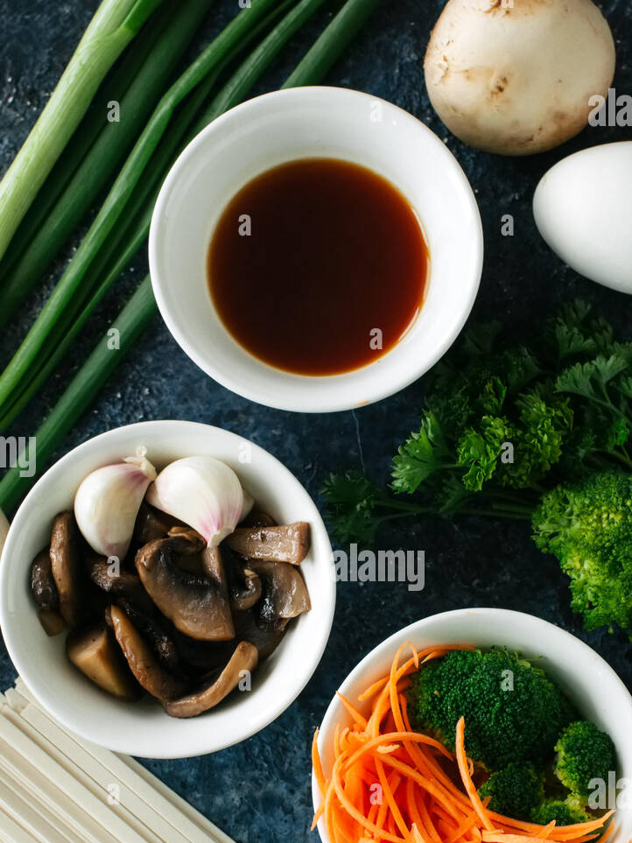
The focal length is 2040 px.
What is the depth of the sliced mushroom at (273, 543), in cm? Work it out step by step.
Endpoints: (226, 543), (310, 543)
Actual size ≈ 2.4 cm
Size in the image = 310 − 226 = 84 px
Distance from the camera = focal length × actual size ÷ size in the image = 2040 × 2.4 ÷ 84 = 58.3 cm
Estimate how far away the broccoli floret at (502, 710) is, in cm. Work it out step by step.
Endpoints: (408, 711), (574, 711)
Actual size ≈ 4.8 cm
Size in the image = 574 − 408 = 166 px
Distance from the camera = focal length × actual size ÷ size in the image = 2040 × 4.8 ÷ 166 = 59.0 cm
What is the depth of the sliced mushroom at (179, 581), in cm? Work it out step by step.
Endpoints: (193, 533), (193, 639)
Actual size ≈ 3.0 cm
Size in the image = 639 − 533 = 106 px
Distance from the camera = focal length × actual size ÷ size in the image = 2040 × 3.0 ÷ 106 = 57.7 cm
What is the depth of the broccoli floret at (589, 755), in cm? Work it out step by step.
Endpoints: (585, 721), (585, 800)
Actual size ≈ 2.3 cm
Size in the image = 800 − 721 = 79 px
Distance from the camera = focal length × actual size ÷ size in the image = 2040 × 2.3 ÷ 79 = 59.4 cm
